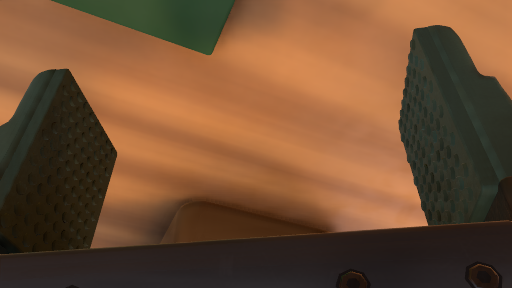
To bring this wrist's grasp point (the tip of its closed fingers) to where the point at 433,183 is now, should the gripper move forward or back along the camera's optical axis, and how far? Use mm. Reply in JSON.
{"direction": "back", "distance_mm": 24}

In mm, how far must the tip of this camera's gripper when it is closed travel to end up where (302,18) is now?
67

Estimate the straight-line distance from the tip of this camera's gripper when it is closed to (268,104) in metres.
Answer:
0.086

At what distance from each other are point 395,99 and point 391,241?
0.160 meters

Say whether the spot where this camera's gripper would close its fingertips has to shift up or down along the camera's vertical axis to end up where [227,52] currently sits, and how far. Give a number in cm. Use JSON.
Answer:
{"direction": "up", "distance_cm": 2.7}

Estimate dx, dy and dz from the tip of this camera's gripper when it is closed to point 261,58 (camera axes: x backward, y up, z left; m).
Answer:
(-0.064, 0.025, -0.006)

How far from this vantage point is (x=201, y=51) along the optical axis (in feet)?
0.599

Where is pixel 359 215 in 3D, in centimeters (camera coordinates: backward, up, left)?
(-29.0, -4.8, -7.0)

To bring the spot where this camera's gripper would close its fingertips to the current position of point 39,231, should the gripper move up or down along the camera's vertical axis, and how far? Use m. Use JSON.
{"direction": "down", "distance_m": 0.034}

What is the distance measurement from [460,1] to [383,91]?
0.052 m

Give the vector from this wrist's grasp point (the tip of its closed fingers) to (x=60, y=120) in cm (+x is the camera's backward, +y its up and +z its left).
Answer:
(1.5, -0.7, 4.9)

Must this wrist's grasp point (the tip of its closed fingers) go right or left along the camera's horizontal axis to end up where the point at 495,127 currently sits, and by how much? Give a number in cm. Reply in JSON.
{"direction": "right", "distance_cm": 5.1}

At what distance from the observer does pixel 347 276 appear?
0.062m

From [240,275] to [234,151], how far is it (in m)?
0.179

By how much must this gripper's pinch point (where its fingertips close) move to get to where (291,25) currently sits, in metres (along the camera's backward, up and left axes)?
(-0.052, 0.037, -0.019)

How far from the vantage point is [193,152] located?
0.797 feet

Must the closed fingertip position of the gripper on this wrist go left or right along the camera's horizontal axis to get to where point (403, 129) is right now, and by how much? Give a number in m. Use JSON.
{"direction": "right", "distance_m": 0.048}

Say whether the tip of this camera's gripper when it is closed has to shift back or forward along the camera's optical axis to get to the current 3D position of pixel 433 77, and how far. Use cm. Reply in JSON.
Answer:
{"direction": "back", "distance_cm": 3.2}

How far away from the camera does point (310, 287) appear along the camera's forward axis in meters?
0.062

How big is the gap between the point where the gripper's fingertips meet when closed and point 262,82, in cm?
7.7
